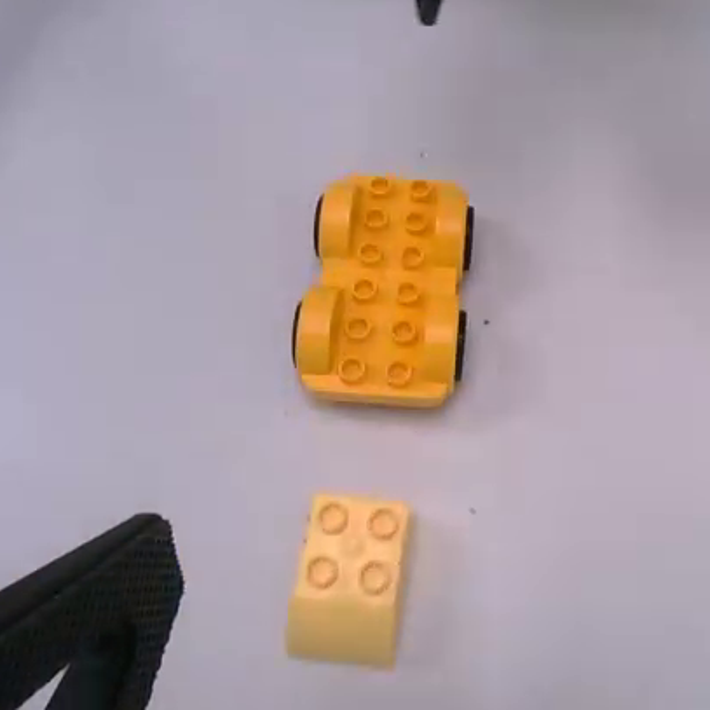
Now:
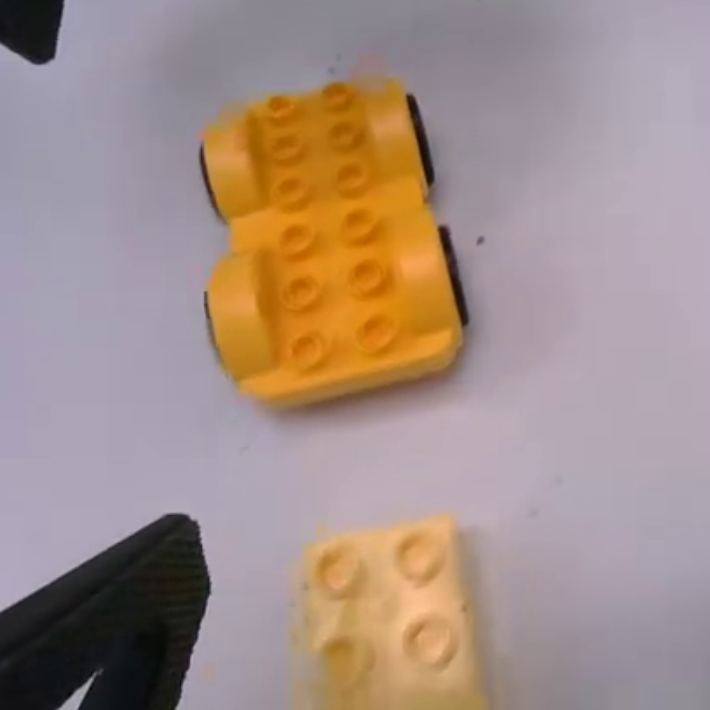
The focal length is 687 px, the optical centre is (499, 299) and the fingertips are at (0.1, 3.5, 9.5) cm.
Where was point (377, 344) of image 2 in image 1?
[397, 379]
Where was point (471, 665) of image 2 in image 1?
[394, 597]
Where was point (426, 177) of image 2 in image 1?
[463, 267]
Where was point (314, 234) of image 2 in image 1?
[377, 289]
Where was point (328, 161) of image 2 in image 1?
[401, 238]
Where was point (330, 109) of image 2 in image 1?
[413, 199]
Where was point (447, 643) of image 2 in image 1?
[384, 581]
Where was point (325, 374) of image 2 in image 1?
[358, 388]
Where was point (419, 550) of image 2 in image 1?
[384, 520]
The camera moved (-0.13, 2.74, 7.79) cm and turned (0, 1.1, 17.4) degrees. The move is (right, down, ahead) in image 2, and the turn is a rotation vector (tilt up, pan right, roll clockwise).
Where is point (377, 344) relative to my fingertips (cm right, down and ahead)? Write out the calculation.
In image 1: (397, 379)
Lens distortion: small
With the camera's turn undone = (397, 379) rotated by (0, -1.1, -17.4) degrees = (412, 408)
Shift in y = 408 − 344 = 64 px
Pixels from centre = 408 − 299 = 109 px
Depth = (focal length × move down − pixels from centre × move ahead) / shift = (687 × 2.74 − 109 × 7.79) / 64 = (1882.38 − 849.11) / 64 = 1033.27 / 64 = 16.1 cm
Right of the camera = (x − centre x) × depth / focal length = (377 − 499) × 16.1 / 687 = -2.9 cm
Down from the camera = (y − centre y) × depth / focal length = (344 − 299) × 16.1 / 687 = 1.1 cm
From the fingertips = (right, down, depth) − fingertips = (-2.9, 1.1, 16.1) − (0.1, 3.5, 9.5) = (-3.0, -2.4, 6.6) cm
Would the fingertips close on that exact spot? no
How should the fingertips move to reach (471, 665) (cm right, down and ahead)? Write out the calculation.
In image 1: (394, 597)
Lens distortion: small
With the camera's turn undone = (394, 597) rotated by (0, -1.1, -17.4) degrees = (475, 617)
Shift in y = 617 − 665 = -48 px
Pixels from centre = 617 − 299 = 318 px
Depth = (focal length × move down − pixels from centre × move ahead) / shift = (687 × 2.74 − 318 × 7.79) / (-48) = (1882.38 − 2477.22) / (-48) = -594.84 / (-48) = 12.4 cm
Right of the camera = (x − centre x) × depth / focal length = (471 − 499) × 12.4 / 687 = -0.5 cm
Down from the camera = (y − centre y) × depth / focal length = (665 − 299) × 12.4 / 687 = 6.6 cm
From the fingertips = (right, down, depth) − fingertips = (-0.5, 6.6, 12.4) − (0.1, 3.5, 9.5) = (-0.6, 3.1, 2.9) cm
Would the fingertips close on that exact spot? no
